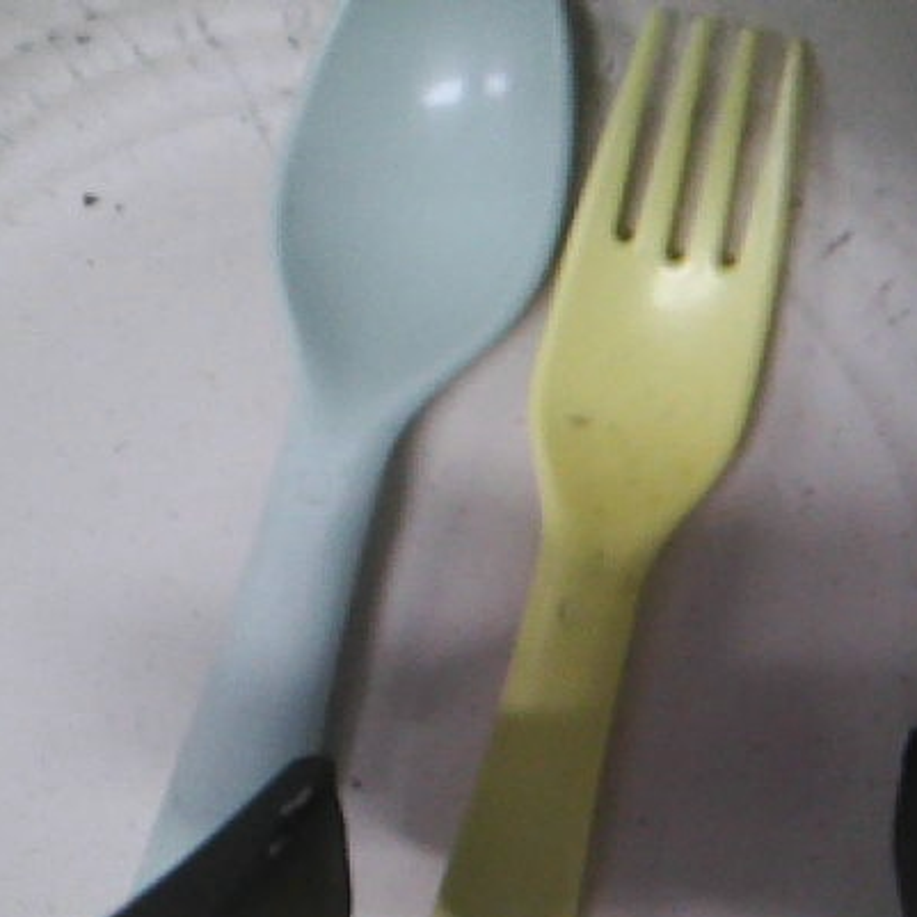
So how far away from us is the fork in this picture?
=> 0.125 meters
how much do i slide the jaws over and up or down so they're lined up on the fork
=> right: 0.001 meters, up: 0.041 meters
